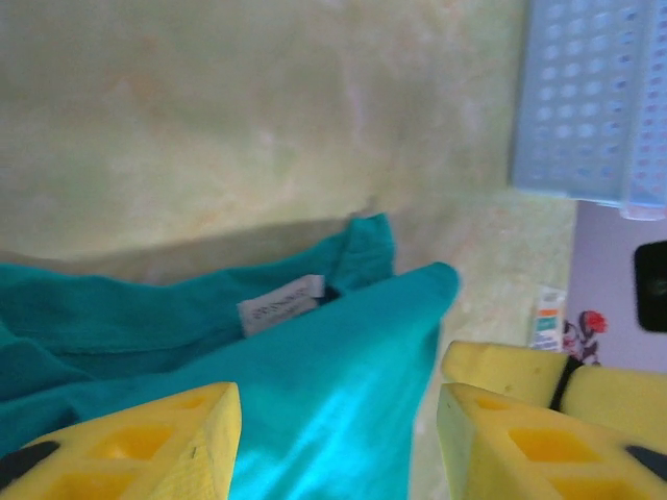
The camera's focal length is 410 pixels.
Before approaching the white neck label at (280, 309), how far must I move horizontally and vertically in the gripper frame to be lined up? Left 2.5 cm and down 3.8 cm.
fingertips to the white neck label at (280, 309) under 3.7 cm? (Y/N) N.
